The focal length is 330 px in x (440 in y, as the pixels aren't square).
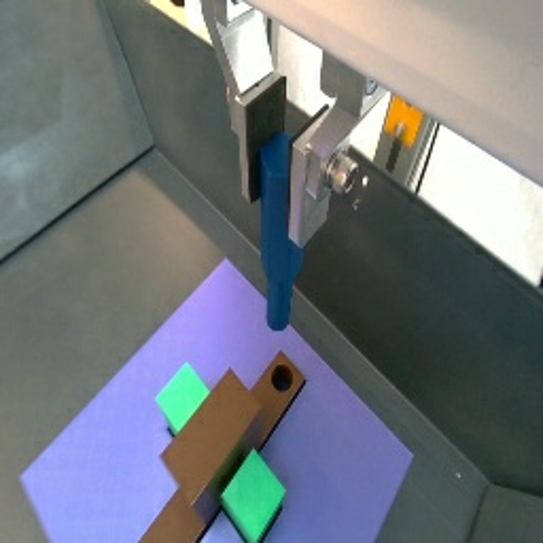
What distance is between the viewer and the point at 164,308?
39.6cm

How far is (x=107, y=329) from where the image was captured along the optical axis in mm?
381

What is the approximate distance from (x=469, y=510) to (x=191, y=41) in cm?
46.8

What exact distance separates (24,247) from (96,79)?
203mm

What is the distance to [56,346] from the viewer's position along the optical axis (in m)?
0.370

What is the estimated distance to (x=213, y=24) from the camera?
117mm

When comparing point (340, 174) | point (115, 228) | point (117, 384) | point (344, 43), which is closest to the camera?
point (344, 43)

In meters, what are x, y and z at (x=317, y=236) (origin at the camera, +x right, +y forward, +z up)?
(0.058, 0.372, 0.029)

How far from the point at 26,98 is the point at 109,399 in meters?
0.339

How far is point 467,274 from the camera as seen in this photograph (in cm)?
27.9

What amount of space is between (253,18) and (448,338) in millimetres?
281

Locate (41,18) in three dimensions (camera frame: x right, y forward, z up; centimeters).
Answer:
(-30.0, 44.0, 25.5)

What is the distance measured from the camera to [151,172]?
19.56 inches

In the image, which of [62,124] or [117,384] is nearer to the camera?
[117,384]

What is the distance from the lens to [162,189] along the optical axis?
0.482 m

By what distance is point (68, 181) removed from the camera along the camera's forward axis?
0.455 m

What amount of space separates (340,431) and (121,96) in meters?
0.460

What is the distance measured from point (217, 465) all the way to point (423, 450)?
0.782 ft

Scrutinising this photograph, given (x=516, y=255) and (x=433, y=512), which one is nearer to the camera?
(x=433, y=512)

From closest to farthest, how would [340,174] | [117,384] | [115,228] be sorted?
[340,174]
[117,384]
[115,228]

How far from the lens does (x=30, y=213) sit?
0.431 meters

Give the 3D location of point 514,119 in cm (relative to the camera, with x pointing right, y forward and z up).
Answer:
(4.3, 5.7, 2.0)

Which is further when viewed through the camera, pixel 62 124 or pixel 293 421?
pixel 62 124
